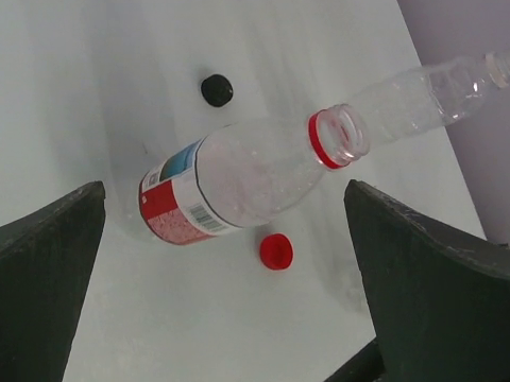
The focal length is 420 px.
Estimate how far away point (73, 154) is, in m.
0.289
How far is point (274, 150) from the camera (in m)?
0.224
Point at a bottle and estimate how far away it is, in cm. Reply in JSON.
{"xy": [236, 178], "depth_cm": 23.4}
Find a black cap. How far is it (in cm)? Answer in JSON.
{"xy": [217, 88], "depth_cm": 38.4}
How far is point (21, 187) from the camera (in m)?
0.260
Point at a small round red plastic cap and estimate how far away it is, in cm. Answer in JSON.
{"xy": [275, 250], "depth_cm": 37.8}
